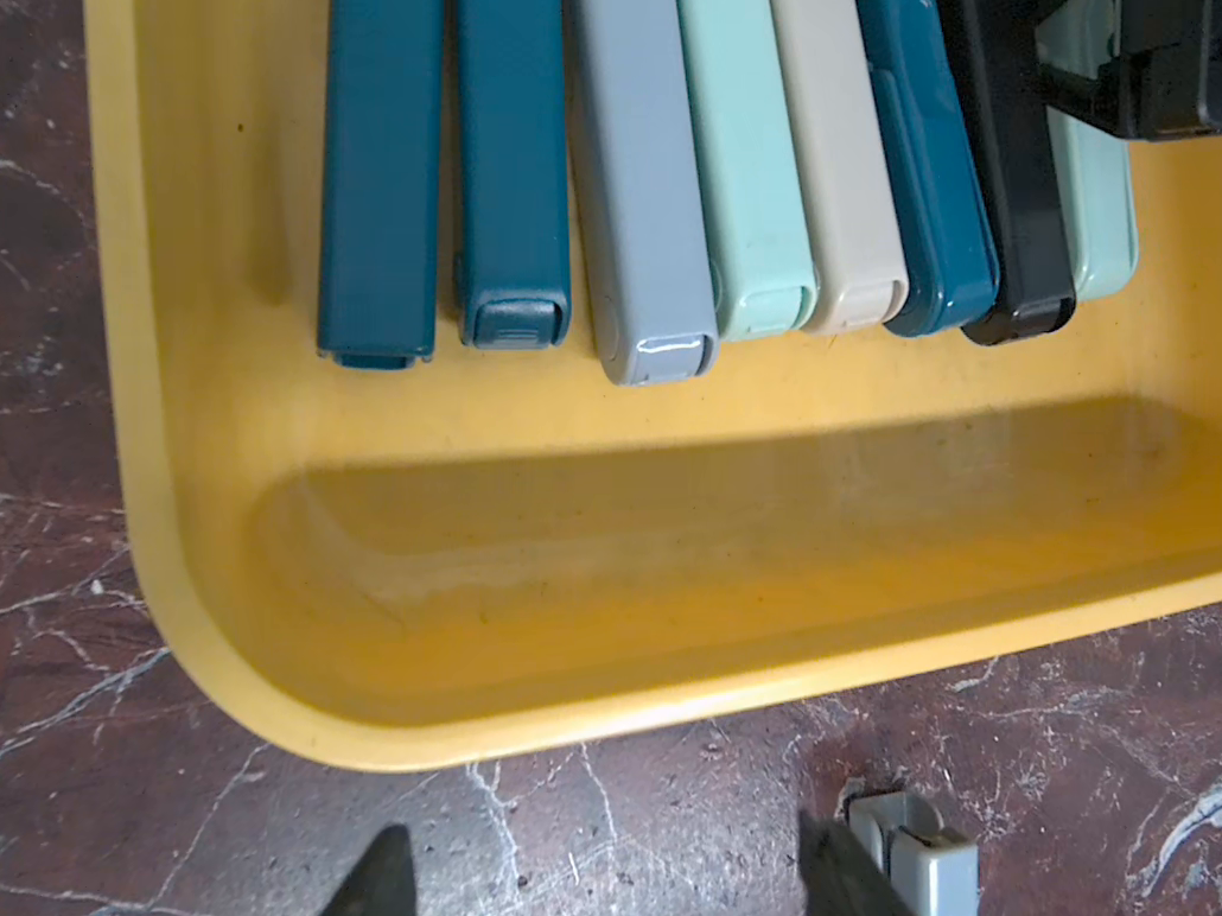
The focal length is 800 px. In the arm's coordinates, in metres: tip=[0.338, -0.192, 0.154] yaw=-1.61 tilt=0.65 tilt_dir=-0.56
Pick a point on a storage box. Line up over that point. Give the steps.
Storage box: pixel (584, 712)
Spot straight below the gripper: (488, 706)
Gap right in the picture ≈ 0.019 m
Gap up in the picture ≈ -0.002 m
Picture right, in the arm's axes = (cos(yaw), sin(yaw)) = (cos(-1.61), sin(-1.61)) = (-0.039, -0.999)
Picture up, in the arm's axes = (-sin(yaw), cos(yaw)) = (0.999, -0.039)
Move = gap right * picture right + gap up * picture up = 0.019 * (-0.039, -0.999) + (-0.002) * (0.999, -0.039) = (-0.003, -0.019) m
Goal = tip + move = (0.338, -0.192) + (-0.003, -0.019) = (0.335, -0.211) m
Length of the move = sqrt((-0.003)^2 + (-0.019)^2) = 0.019 m
Lined up to begin with (within 0.02 m)? 0.019 < 0.02, so yes
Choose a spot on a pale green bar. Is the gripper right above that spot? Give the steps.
Pale green bar: pixel (1101, 226)
Spot straight below the gripper: (488, 706)
Gap right in the picture ≈ 0.203 m
Gap up in the picture ≈ 0.117 m
Picture right, in the arm's axes = (cos(yaw), sin(yaw)) = (cos(-1.61), sin(-1.61)) = (-0.039, -0.999)
Picture up, in the arm's axes = (-sin(yaw), cos(yaw)) = (0.999, -0.039)
Move = gap right * picture right + gap up * picture up = 0.203 * (-0.039, -0.999) + 0.117 * (0.999, -0.039) = (0.109, -0.207) m
Goal = tip + move = (0.338, -0.192) + (0.109, -0.207) = (0.447, -0.399) m
Length of the move = sqrt(0.109^2 + (-0.207)^2) = 0.234 m
Lined up (within 0.02 m)? 0.234 >= 0.02, so no
